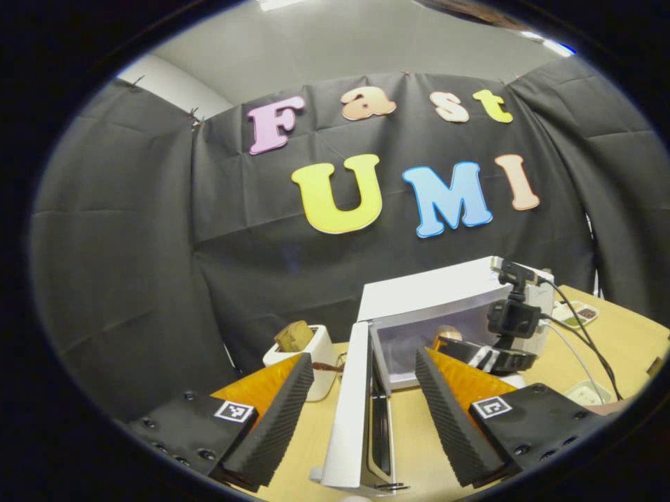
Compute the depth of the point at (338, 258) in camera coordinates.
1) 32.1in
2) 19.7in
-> 1)
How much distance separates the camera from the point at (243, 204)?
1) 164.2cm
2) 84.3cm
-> 2)
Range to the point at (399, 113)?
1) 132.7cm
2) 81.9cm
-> 2)
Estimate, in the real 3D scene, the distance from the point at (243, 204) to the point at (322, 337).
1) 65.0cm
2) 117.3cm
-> 1)
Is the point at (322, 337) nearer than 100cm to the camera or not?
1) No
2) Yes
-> 2)
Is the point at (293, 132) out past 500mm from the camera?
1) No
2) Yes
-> 2)
